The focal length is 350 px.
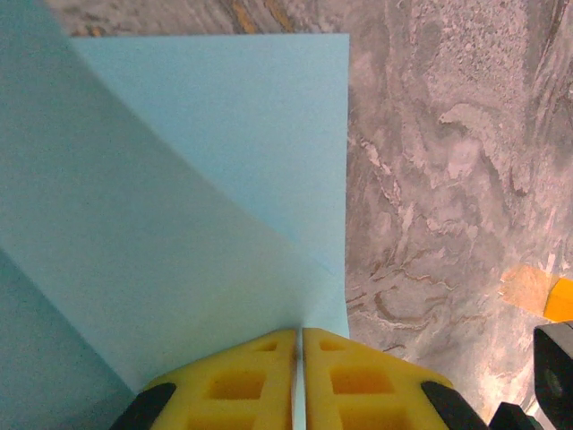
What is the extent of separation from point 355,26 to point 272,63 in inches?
1.00

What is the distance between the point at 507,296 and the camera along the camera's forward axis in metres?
0.232

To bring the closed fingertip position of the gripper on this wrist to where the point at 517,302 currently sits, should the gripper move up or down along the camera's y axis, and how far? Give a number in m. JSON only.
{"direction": "down", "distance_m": 0.028}

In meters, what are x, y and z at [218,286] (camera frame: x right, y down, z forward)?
(-0.015, 0.014, 0.071)

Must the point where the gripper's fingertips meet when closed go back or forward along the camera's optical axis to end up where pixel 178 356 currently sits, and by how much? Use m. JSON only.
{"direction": "back", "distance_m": 0.023}

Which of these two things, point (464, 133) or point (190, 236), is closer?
point (190, 236)

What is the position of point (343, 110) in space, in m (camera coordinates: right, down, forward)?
(0.012, -0.024, 0.081)

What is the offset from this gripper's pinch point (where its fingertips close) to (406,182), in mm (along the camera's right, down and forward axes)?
(34, -45, 15)

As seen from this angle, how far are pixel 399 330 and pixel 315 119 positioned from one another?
9.6 centimetres

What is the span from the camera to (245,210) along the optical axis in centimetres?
7.0

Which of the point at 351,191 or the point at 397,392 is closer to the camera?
the point at 397,392

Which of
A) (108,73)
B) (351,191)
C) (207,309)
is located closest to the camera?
(108,73)

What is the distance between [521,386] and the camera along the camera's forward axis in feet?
1.254

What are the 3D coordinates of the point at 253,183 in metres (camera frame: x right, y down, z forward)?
(-0.007, -0.006, 0.069)

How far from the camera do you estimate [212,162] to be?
2.46 inches

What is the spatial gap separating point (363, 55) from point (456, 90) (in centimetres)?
4.9

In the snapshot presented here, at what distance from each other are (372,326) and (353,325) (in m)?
0.013

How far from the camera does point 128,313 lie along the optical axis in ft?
0.199

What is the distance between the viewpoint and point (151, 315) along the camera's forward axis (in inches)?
2.50

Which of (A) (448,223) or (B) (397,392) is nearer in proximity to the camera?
(B) (397,392)

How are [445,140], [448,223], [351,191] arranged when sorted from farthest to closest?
[448,223] > [445,140] > [351,191]

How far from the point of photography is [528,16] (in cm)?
13.3

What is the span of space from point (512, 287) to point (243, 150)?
23.7cm

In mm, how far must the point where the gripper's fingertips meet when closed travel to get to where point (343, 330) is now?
22

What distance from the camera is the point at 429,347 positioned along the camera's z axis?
16.2 centimetres

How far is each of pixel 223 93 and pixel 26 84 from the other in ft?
0.090

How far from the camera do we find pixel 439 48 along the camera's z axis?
100 millimetres
